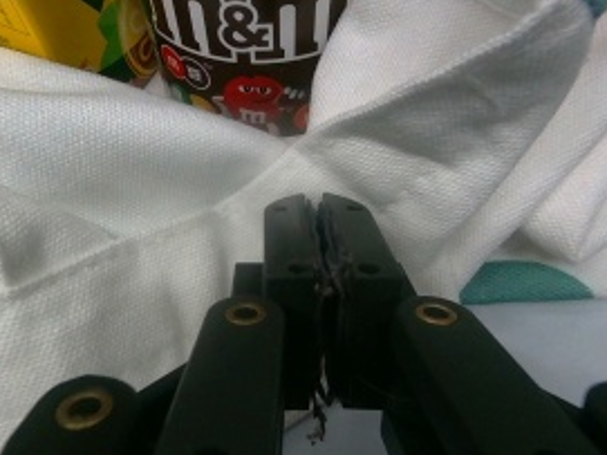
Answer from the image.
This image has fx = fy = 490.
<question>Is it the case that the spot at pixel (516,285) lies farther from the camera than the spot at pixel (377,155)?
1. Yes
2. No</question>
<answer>1</answer>
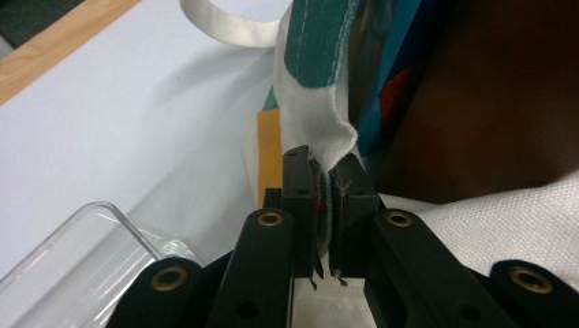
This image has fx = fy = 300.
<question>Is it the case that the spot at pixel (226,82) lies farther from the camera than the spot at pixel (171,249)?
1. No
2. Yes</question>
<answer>2</answer>
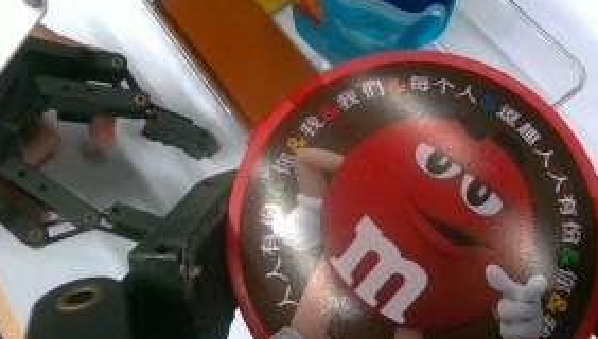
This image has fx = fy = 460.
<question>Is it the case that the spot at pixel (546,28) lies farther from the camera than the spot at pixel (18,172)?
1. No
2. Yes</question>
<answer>2</answer>
